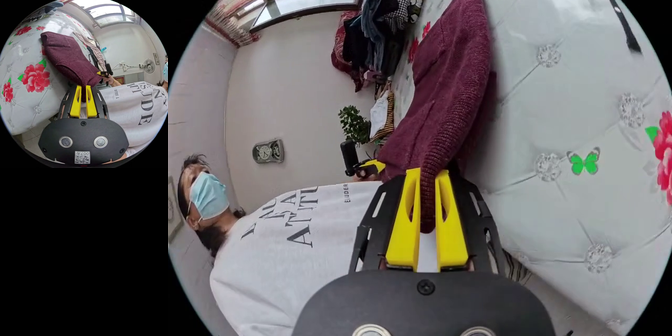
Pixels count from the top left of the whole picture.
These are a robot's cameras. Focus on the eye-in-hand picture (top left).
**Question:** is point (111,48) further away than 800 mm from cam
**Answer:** Yes

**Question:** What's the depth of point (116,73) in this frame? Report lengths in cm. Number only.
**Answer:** 154.4

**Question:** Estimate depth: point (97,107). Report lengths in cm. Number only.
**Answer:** 7.1

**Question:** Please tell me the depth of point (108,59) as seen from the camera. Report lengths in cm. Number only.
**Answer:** 155.7

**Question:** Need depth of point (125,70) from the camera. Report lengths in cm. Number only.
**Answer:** 135.1

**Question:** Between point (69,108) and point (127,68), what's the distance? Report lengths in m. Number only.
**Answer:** 2.047

